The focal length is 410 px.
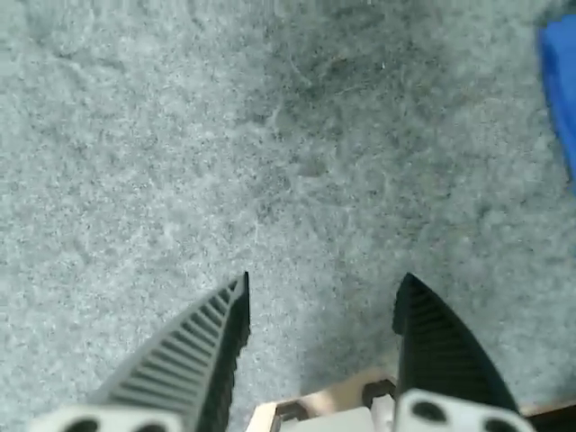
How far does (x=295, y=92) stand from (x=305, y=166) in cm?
3.3

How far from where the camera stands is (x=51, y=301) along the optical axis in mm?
209

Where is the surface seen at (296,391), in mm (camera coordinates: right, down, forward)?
(5, 93, 219)

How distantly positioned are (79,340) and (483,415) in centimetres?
20.6

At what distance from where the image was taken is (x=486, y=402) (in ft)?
0.250

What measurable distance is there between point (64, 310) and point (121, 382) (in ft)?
0.500

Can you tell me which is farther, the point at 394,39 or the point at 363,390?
the point at 363,390

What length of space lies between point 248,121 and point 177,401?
13.2cm

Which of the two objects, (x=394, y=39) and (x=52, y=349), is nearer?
(x=394, y=39)

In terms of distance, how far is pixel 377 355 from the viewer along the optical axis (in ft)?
0.705

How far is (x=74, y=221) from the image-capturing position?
0.649 ft

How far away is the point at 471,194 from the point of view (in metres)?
0.192

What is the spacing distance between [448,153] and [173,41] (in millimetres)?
132

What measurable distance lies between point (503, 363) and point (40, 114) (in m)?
0.263

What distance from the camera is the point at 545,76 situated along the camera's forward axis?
0.177 metres

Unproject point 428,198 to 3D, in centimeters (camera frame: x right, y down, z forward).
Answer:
(6.8, -0.9, 19.3)

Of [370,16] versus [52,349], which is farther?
[52,349]

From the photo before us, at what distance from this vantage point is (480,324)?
0.213 metres

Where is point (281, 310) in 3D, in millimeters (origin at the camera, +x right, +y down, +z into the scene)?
(-3, 47, 206)

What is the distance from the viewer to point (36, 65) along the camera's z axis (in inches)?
7.06

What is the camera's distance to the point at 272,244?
0.647ft
